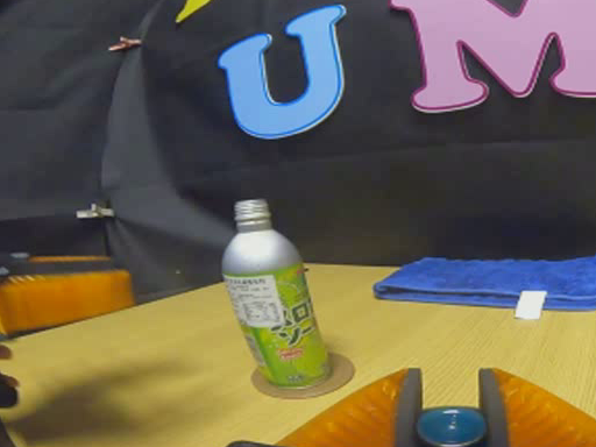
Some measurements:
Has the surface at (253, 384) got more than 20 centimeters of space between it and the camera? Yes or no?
Yes.
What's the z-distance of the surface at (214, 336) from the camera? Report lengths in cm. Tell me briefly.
The depth of the surface at (214, 336) is 48.0 centimeters.
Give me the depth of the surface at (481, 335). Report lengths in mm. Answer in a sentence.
Measured from the camera, the surface at (481, 335) is 341 millimeters away.
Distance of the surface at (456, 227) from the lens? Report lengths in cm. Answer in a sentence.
From where the picture was taken, the surface at (456, 227) is about 57.7 centimeters away.
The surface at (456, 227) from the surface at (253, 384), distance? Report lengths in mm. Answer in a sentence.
The actual distance between the surface at (456, 227) and the surface at (253, 384) is close to 438 millimeters.
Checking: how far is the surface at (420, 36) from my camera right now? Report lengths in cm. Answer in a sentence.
Along the camera's viewing axis, the surface at (420, 36) is 47.7 centimeters out.
